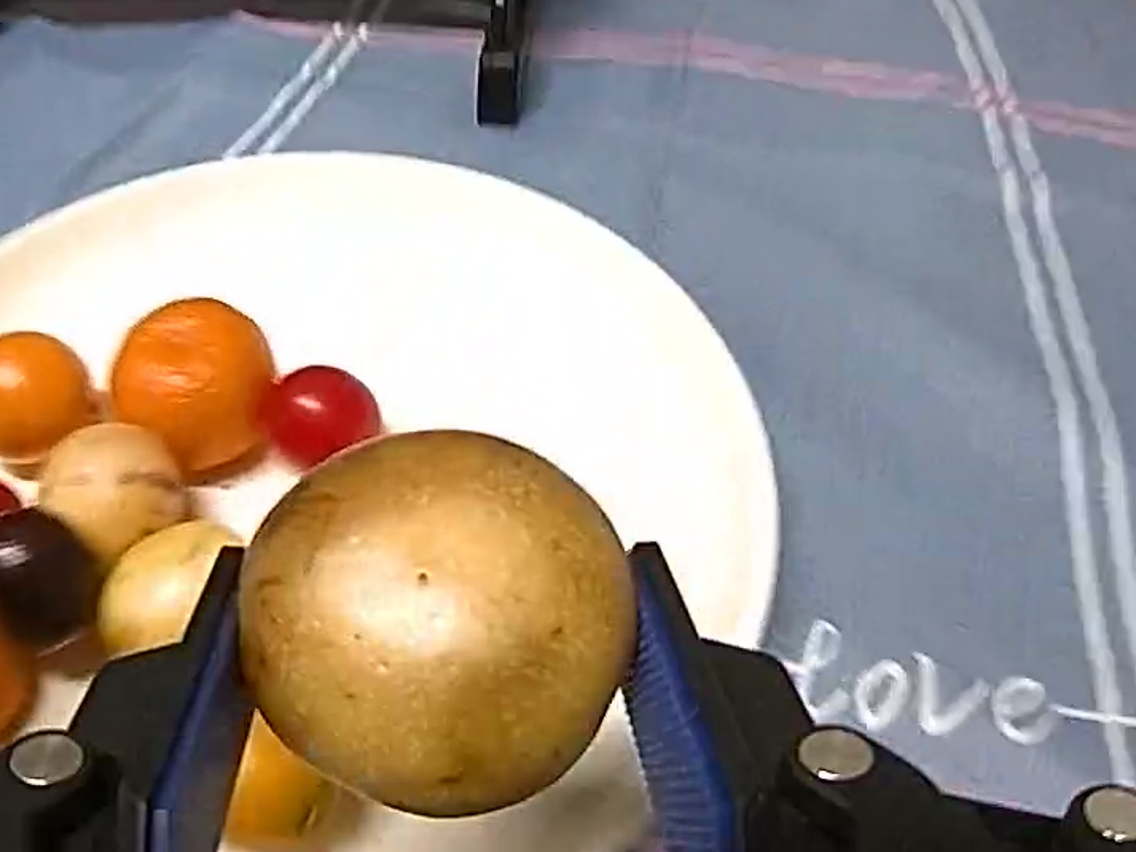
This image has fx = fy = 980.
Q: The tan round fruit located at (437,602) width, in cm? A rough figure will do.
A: roughly 4 centimeters
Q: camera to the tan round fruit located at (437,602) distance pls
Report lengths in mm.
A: roughly 94 millimeters
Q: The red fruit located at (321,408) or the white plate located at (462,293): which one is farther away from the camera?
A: the white plate
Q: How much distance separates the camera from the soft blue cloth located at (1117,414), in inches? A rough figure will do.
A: roughly 10 inches
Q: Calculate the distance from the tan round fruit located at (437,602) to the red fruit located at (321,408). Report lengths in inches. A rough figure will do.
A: roughly 6 inches
